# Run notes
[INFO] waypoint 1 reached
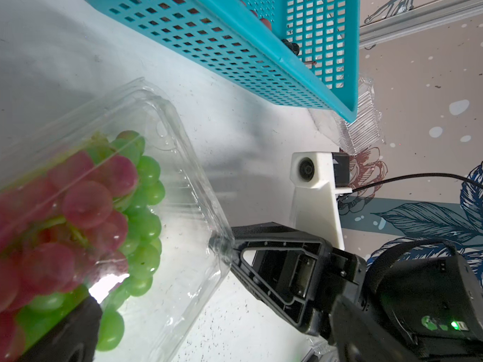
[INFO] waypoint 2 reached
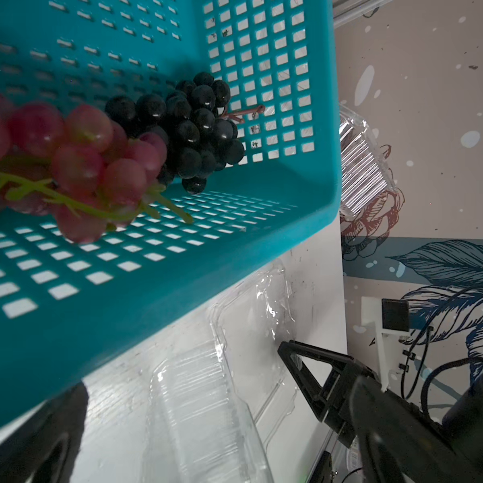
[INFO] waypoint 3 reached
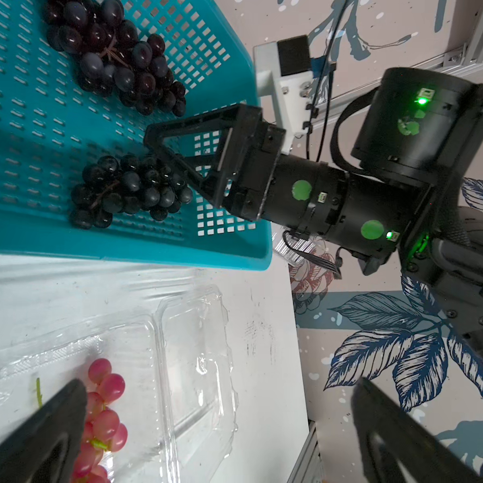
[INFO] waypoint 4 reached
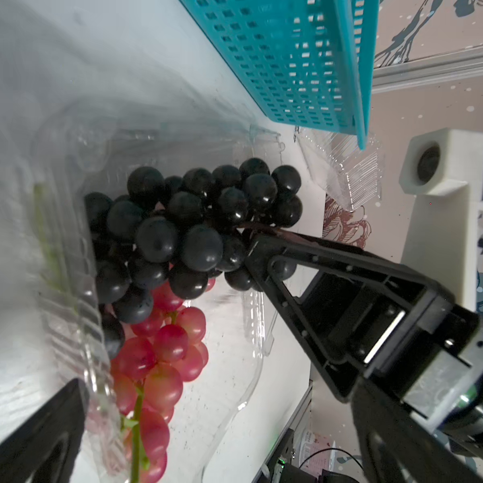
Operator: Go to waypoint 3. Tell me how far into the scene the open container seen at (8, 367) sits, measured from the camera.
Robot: about 18.3 cm
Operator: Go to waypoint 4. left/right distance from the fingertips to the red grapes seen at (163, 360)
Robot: left: 2.9 cm
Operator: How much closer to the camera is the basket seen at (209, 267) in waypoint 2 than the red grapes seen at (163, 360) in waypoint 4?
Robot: 5.0 cm
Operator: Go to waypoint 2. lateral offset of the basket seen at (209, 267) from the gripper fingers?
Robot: left: 0.3 cm
